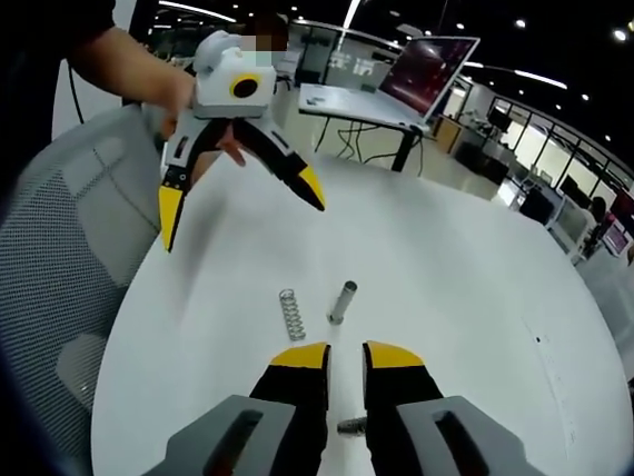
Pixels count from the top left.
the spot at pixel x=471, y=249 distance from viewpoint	384 millimeters
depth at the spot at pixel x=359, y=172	518 millimeters
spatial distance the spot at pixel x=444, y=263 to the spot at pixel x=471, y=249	105 millimeters
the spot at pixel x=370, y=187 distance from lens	471 millimeters
